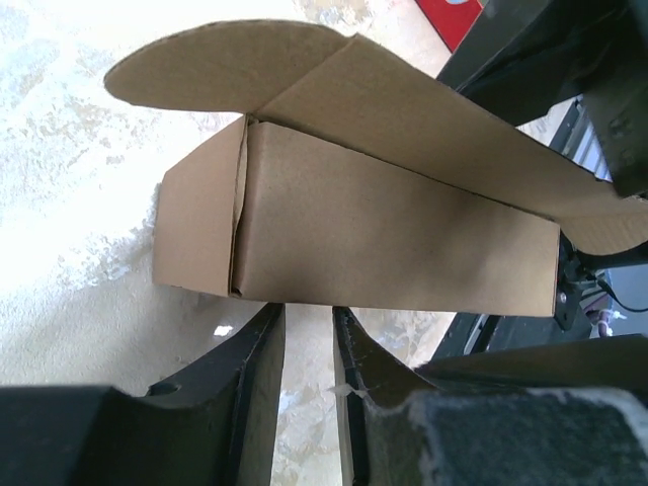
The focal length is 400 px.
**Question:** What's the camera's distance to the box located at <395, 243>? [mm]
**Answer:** 134 mm

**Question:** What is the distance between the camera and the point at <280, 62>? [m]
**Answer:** 0.08 m

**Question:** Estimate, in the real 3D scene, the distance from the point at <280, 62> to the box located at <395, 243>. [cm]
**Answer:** 7 cm

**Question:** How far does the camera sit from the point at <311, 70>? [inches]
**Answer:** 3 in

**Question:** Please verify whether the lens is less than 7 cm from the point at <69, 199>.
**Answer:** no

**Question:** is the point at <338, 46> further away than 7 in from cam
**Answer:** no

